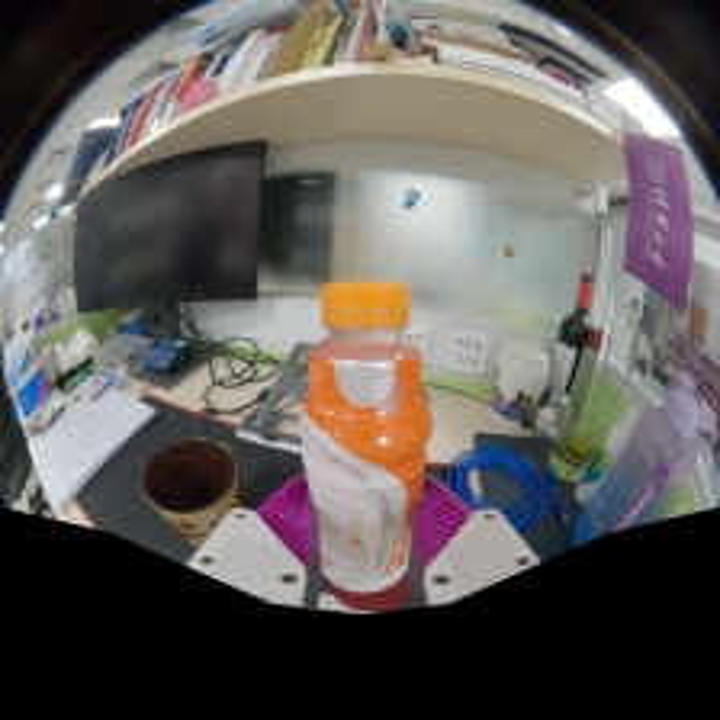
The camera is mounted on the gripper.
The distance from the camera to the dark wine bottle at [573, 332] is 37.7 centimetres.
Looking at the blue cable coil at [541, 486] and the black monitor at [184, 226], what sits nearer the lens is the blue cable coil.
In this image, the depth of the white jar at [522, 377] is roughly 39.3 centimetres.
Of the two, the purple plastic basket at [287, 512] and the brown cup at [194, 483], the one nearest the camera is the purple plastic basket.
